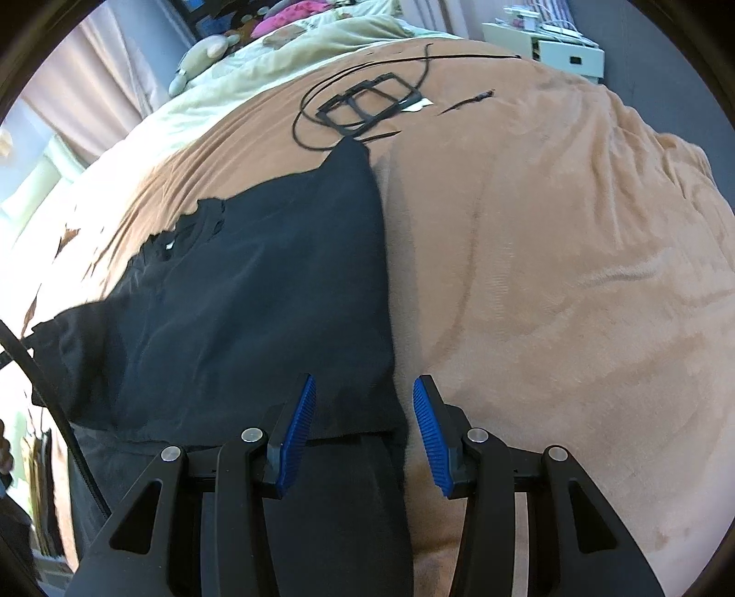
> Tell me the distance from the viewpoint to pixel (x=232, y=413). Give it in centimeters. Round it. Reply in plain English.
Seen from the camera, pixel (x=232, y=413) lies at a depth of 18 cm.
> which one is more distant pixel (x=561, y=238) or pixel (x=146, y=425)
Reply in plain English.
For pixel (x=561, y=238) versus pixel (x=146, y=425), the deeper object is pixel (x=146, y=425).
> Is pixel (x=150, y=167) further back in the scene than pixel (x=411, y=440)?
yep
